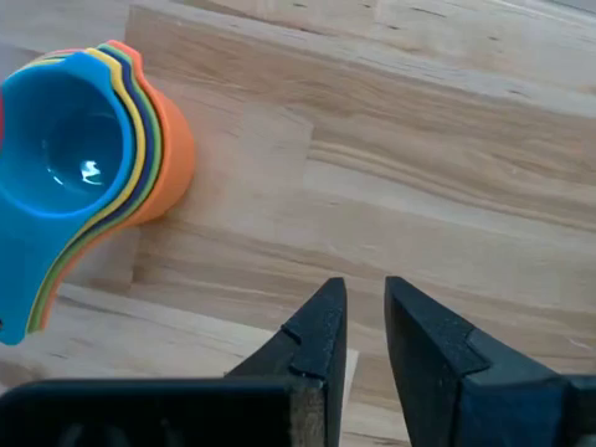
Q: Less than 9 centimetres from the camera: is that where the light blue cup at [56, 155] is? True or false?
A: False
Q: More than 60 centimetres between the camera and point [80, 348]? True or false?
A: False
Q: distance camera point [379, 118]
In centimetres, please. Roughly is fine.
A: 23 centimetres
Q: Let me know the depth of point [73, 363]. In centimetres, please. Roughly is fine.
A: 26 centimetres
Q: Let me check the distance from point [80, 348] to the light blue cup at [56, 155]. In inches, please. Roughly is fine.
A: 5 inches
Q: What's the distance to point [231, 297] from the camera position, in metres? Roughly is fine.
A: 0.25 metres
